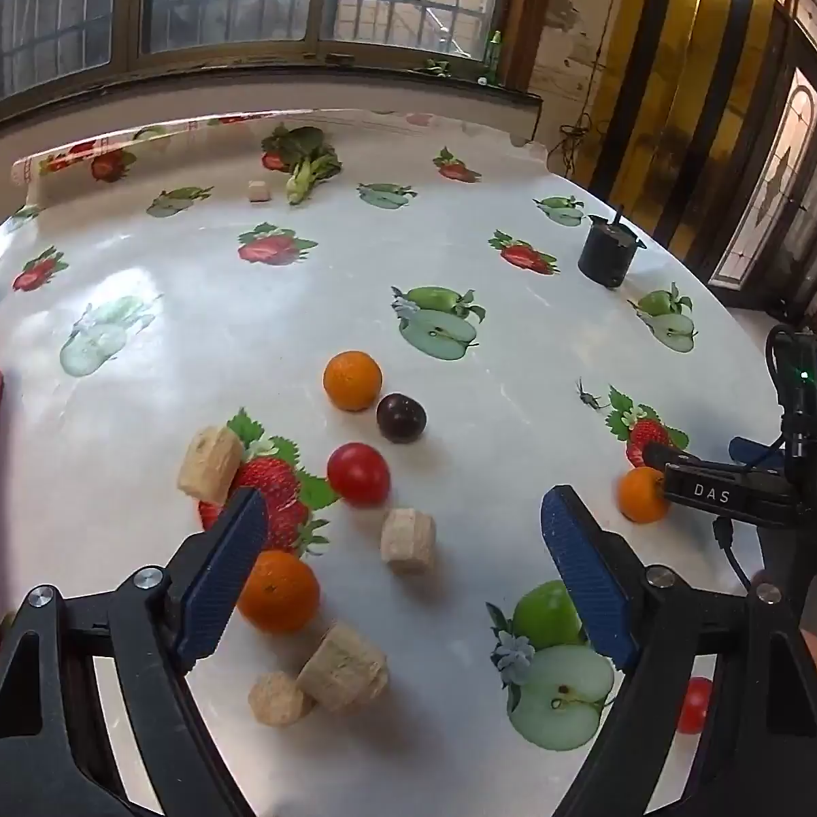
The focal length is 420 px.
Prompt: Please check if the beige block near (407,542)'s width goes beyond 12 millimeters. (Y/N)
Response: Y

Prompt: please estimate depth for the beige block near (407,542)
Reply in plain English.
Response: 174 millimeters from the camera.

